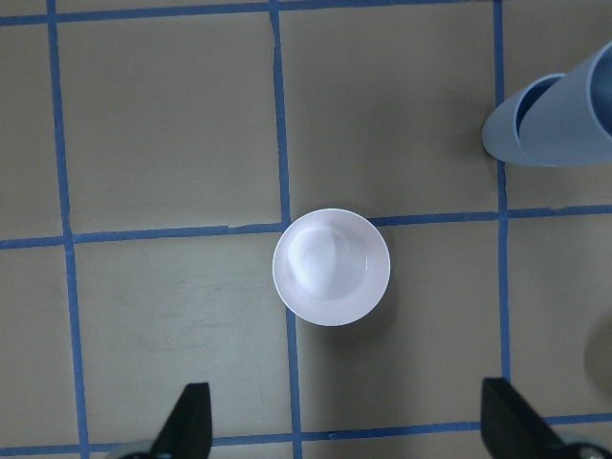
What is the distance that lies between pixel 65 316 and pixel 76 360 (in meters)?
0.051

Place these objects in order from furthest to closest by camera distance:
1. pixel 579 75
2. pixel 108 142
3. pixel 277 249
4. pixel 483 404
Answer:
pixel 108 142 > pixel 277 249 > pixel 579 75 > pixel 483 404

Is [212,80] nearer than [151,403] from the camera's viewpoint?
Yes

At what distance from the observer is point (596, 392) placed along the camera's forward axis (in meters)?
0.522

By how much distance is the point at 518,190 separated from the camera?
49.6cm

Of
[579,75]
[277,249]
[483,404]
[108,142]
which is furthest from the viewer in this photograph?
[108,142]

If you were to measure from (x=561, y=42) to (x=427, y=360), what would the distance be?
37.9 cm

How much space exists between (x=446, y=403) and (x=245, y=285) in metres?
0.271

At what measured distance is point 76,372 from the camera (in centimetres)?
51.2

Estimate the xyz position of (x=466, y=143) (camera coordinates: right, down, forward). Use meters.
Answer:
(0.167, -0.092, 0.490)

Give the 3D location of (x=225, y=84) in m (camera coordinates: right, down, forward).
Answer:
(-0.095, -0.154, 0.481)

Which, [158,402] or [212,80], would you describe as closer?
[212,80]

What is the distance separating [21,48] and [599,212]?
0.656 m

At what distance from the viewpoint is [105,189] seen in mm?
492

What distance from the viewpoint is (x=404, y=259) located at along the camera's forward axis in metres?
0.503

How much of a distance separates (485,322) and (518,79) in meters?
0.271

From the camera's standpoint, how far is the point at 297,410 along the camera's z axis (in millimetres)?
518

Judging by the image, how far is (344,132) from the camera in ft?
1.600

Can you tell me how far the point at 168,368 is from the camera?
51.2 centimetres

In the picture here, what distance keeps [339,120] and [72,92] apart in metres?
0.290

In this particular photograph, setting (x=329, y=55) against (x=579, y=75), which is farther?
(x=329, y=55)

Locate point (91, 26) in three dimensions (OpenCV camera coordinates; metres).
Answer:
(-0.236, -0.214, 0.473)

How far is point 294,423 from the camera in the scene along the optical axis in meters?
0.518
